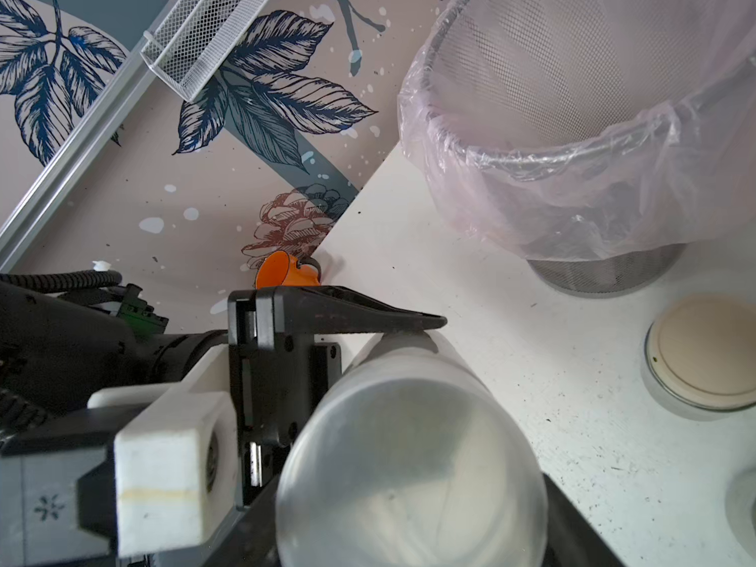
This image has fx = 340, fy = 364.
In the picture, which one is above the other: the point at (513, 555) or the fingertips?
the fingertips

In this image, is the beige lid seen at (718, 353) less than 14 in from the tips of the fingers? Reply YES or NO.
YES

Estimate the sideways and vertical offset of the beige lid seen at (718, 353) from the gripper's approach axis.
8.9 in to the right / 2.4 in down

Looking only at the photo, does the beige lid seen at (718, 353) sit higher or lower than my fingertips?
higher

